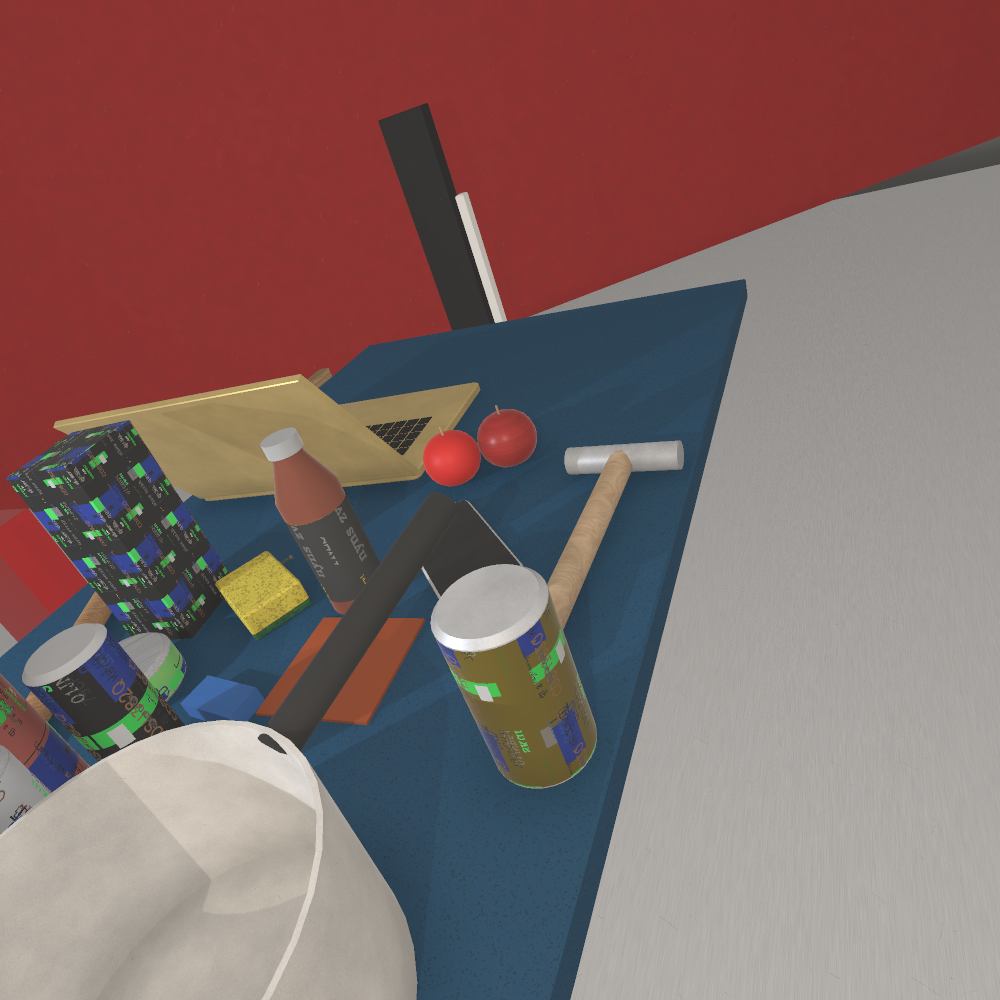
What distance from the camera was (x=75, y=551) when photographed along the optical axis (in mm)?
613

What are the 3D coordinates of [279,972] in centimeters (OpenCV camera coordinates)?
(-7.7, 16.5, 24.0)

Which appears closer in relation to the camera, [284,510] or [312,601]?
[284,510]

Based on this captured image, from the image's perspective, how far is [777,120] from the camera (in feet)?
12.734

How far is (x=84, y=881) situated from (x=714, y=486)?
6.430 feet

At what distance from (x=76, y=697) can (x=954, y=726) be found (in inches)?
55.47

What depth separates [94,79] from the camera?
10.243 ft

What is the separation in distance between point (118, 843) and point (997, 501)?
6.420ft

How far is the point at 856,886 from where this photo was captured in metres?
1.095

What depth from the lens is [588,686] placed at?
0.456 meters

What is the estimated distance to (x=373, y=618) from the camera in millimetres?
383

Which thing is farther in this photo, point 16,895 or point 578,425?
point 578,425

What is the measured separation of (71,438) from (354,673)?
343 millimetres

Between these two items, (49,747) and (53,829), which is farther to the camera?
(49,747)

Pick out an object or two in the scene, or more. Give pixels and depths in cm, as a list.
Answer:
- block (222, 700): 53.5 cm

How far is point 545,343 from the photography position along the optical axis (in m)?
1.028

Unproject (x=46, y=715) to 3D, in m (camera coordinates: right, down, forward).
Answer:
(-0.394, 0.187, 0.598)

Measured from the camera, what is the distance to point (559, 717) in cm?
37.6
